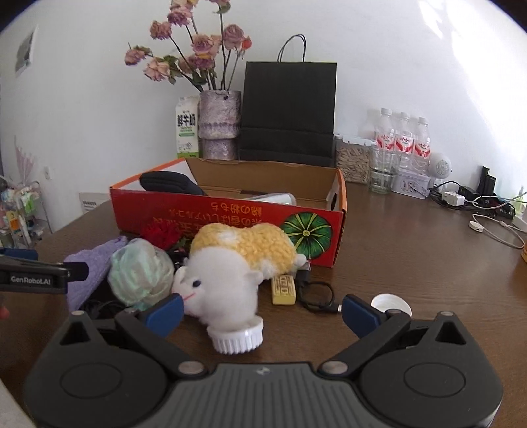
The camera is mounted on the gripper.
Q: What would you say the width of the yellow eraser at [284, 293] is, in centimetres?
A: I'd estimate 2.2 cm.
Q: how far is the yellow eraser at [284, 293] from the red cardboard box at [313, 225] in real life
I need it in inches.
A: About 3.2 in apart.
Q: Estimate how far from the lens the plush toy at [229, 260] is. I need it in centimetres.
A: It's about 18.6 cm away.
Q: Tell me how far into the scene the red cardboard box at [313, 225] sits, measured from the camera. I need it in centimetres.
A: It's 25.4 cm away.
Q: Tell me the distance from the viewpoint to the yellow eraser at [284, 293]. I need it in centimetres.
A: Depth: 22.0 cm.
